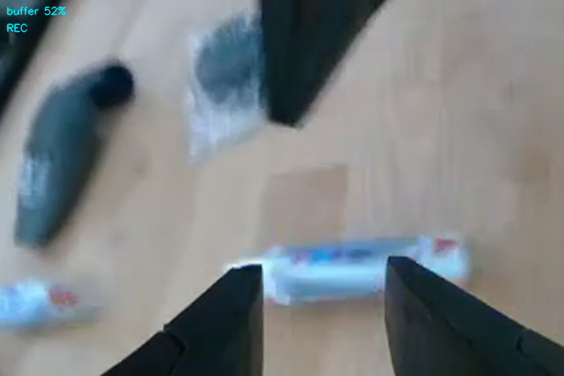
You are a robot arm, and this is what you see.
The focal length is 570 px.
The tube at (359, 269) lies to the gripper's right.
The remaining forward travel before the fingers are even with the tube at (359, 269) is 4.4 in.
